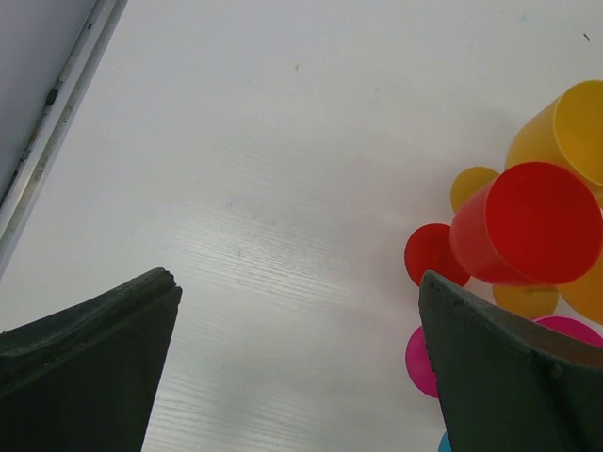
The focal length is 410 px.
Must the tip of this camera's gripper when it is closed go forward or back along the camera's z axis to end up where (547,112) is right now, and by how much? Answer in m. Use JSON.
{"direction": "forward", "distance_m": 0.140}

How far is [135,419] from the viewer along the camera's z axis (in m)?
0.115

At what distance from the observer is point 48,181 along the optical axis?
0.393m

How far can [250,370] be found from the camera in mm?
378

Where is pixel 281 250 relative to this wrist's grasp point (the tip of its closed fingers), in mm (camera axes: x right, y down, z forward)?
(-18, 6, 255)

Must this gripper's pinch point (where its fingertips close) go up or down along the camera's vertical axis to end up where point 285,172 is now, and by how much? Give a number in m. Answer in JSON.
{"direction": "up", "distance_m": 0.073}

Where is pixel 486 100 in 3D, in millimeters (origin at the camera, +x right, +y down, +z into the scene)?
(215, -146, 470)

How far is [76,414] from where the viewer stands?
0.088 metres

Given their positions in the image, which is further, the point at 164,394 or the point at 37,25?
the point at 37,25

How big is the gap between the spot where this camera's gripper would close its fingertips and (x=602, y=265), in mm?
251

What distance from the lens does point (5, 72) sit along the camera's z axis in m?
0.384

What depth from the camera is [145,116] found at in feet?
1.369

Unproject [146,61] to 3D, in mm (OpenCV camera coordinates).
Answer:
(-162, -172, 430)

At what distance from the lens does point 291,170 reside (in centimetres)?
42.3

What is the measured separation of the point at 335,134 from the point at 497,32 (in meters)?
0.251

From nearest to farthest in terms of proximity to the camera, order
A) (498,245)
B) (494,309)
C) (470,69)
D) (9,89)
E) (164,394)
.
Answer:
(494,309)
(498,245)
(164,394)
(9,89)
(470,69)

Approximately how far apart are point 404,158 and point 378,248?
10.4 centimetres

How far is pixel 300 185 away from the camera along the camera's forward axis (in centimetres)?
42.1

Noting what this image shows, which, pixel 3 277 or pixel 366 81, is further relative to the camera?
pixel 366 81

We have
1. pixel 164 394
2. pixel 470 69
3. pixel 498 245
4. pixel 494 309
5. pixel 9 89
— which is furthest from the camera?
pixel 470 69

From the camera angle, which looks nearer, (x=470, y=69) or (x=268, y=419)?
(x=268, y=419)

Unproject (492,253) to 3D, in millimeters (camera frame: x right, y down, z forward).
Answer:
(121, 18, 256)

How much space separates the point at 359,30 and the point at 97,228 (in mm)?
354

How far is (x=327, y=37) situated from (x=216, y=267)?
0.285 meters

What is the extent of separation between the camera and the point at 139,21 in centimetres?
43.9

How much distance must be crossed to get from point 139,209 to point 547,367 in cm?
38.7

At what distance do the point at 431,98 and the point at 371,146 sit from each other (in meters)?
0.095
